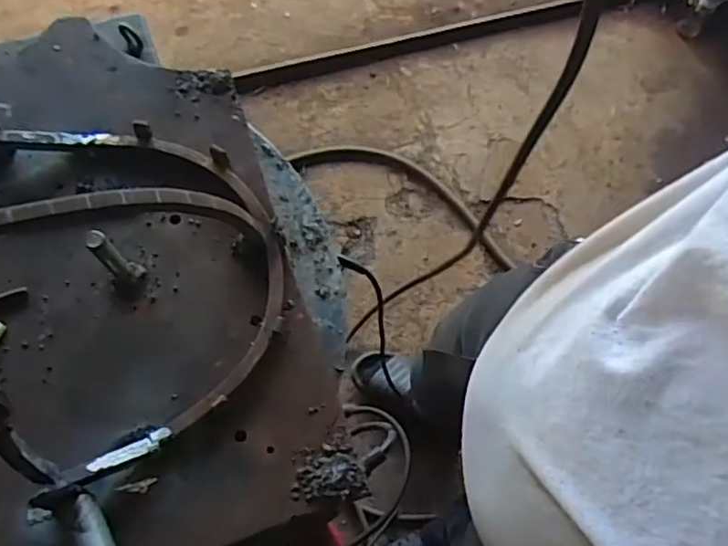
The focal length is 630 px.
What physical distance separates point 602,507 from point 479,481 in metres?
0.096

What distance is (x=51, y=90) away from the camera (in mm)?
497

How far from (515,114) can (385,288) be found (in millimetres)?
554

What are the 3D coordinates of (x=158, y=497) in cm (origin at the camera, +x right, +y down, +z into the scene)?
(-12.7, 13.8, 38.1)

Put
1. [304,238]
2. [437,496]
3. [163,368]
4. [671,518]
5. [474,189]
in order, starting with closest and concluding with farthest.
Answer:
[671,518] < [163,368] < [304,238] < [437,496] < [474,189]

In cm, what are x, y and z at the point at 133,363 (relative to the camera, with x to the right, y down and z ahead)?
(-15.3, 6.1, 41.7)

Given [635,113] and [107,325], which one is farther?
[635,113]

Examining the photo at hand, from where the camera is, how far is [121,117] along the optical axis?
0.491 metres

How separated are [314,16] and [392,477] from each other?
1.158 meters

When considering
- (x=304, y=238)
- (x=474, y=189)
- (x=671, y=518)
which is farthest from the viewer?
(x=474, y=189)

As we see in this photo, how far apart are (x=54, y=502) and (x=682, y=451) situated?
0.335 meters

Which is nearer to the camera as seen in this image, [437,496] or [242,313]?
[242,313]

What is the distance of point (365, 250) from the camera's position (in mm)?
1406

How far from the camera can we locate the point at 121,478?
0.382 m

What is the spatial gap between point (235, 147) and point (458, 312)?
0.884 feet

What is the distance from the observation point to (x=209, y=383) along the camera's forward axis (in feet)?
1.348

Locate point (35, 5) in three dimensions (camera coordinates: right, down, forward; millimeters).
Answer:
(-822, -667, 1626)

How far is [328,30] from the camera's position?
1.632 m

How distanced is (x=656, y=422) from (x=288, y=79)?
4.727ft

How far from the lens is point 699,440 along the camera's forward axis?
0.730 ft

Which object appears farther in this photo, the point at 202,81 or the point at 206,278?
the point at 202,81

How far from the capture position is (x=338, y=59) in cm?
155.7

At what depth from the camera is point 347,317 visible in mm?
1324
